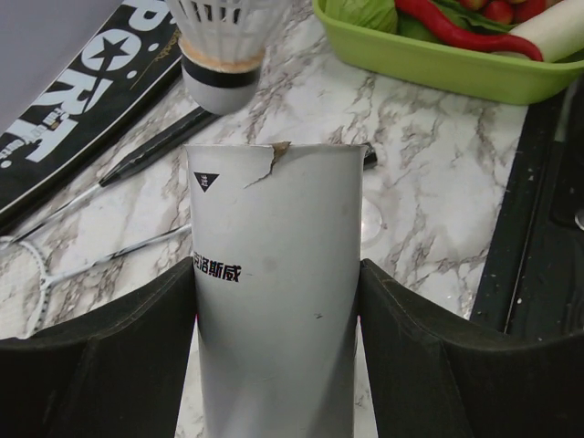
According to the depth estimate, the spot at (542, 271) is 35.5 cm from the camera.
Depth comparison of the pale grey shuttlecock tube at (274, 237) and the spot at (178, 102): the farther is the spot at (178, 102).
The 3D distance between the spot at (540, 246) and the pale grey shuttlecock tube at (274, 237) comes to 37.0 cm.
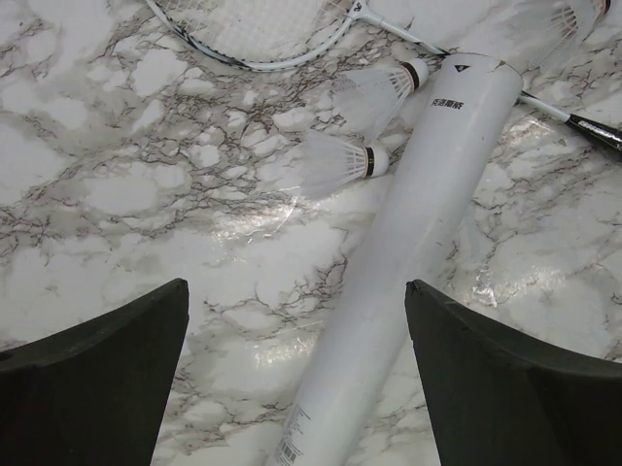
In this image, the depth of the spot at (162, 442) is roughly 39.8 cm.
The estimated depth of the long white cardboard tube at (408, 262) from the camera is 29.8 cm.
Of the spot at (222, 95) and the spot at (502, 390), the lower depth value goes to the spot at (502, 390).
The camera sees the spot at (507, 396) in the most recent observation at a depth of 7.2 cm.
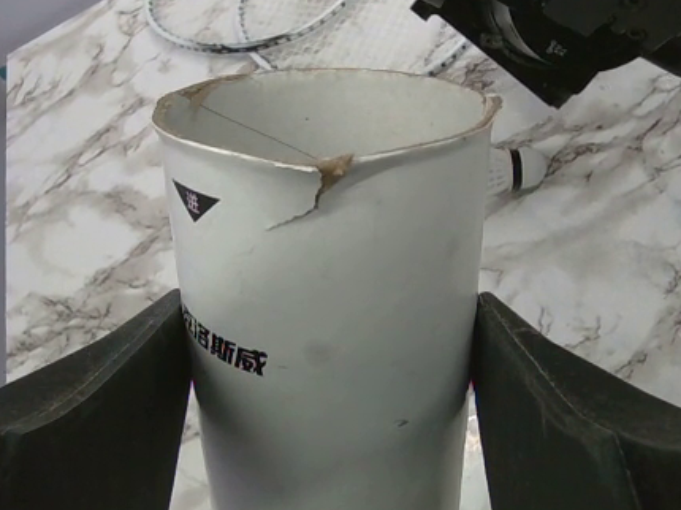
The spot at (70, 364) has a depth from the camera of 9.9 cm.
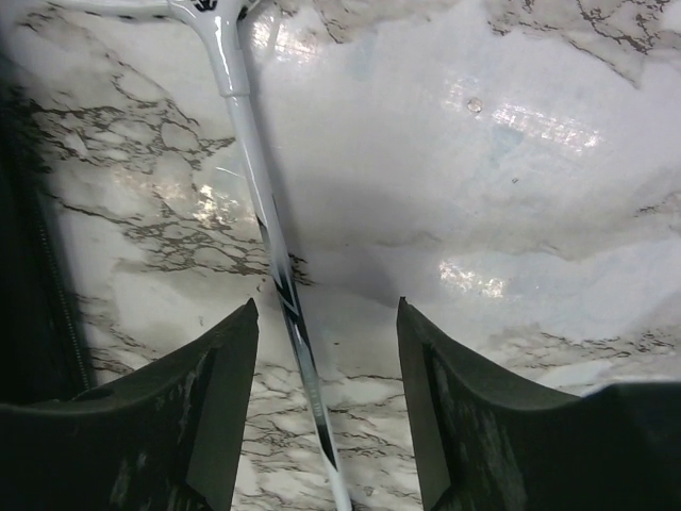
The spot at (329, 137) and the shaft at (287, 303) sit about 6.2 cm from each other.
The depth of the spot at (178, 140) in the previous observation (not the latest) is 11.0 cm.
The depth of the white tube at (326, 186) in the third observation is 10.0 cm.
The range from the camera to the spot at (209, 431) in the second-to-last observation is 13.3 cm.
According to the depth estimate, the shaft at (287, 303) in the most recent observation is 15.5 cm from the camera.
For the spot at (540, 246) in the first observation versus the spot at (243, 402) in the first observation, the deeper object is the spot at (540, 246) in the first observation.
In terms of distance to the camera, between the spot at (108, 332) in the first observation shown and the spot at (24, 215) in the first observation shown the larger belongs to the spot at (24, 215) in the first observation shown.
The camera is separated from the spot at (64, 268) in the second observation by 39.7 cm.
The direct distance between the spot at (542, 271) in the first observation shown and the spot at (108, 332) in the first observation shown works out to 40.2 cm.
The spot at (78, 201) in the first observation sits 47.3 cm from the camera.
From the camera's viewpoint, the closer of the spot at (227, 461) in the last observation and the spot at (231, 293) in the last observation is the spot at (227, 461) in the last observation.
